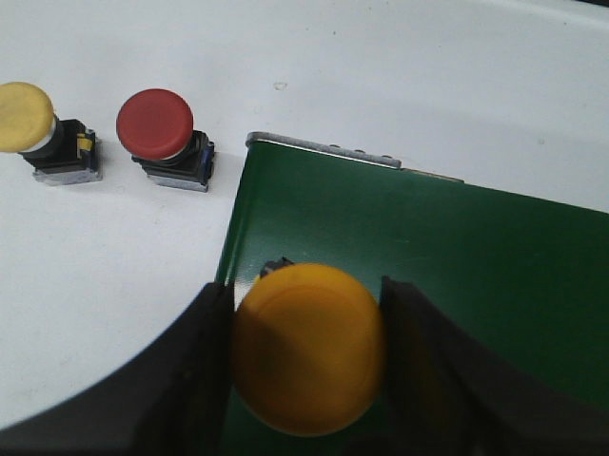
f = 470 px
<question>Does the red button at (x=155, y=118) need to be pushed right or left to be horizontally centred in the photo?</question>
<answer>right</answer>
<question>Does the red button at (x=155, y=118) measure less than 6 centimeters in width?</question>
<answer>yes</answer>
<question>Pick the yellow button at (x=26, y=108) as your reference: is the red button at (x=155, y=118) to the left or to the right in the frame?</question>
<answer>right</answer>
